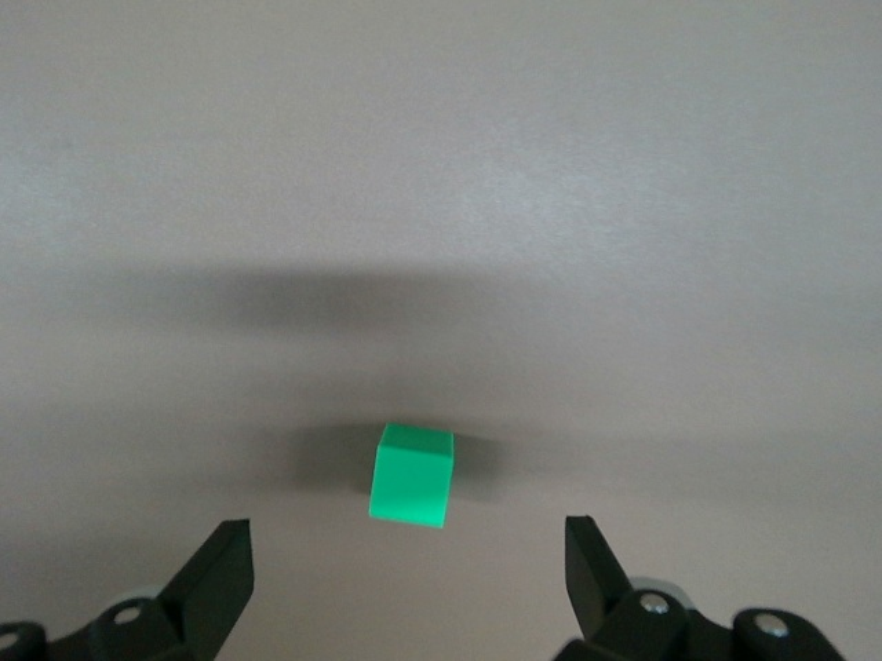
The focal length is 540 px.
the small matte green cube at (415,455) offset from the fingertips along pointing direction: 0.083 m
